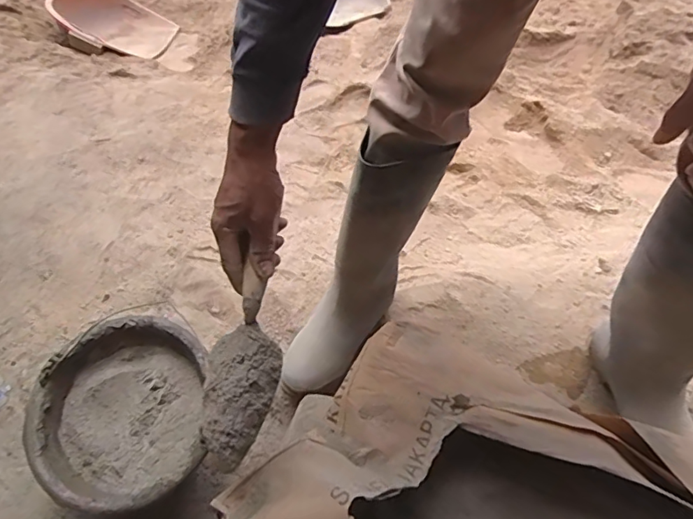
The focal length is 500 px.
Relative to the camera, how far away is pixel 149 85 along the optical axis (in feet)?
4.772

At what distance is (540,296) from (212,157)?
82.1 cm

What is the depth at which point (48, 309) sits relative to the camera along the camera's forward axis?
0.930 m

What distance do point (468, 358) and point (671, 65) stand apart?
1.101 m

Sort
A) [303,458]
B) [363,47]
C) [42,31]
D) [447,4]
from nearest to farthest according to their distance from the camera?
[447,4]
[303,458]
[363,47]
[42,31]

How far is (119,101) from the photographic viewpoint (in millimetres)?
1393

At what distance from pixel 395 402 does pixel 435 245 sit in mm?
502

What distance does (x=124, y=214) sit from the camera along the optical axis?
1.073 m

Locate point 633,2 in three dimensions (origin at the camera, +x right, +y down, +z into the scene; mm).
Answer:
(760, -685, 1400)

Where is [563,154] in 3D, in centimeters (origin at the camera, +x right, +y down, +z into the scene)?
(51.7, -25.3, 125.1)

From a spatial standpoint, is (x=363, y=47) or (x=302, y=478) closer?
(x=302, y=478)

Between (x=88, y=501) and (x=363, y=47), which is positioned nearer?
(x=88, y=501)

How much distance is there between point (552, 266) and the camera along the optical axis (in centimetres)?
99.9

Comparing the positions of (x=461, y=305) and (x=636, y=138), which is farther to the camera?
(x=636, y=138)

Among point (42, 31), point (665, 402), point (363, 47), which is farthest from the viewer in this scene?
point (42, 31)

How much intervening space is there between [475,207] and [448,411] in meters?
0.659

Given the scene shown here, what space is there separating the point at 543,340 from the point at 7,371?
3.093 ft

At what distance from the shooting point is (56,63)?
1.560 m

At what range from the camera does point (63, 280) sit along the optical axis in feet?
3.170

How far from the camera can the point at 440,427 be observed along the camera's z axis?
0.576 meters

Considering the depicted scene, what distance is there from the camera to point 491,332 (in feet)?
2.930

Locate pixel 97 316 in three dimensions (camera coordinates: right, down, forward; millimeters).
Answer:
(-469, 107, 914)

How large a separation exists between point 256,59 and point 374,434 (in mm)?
432
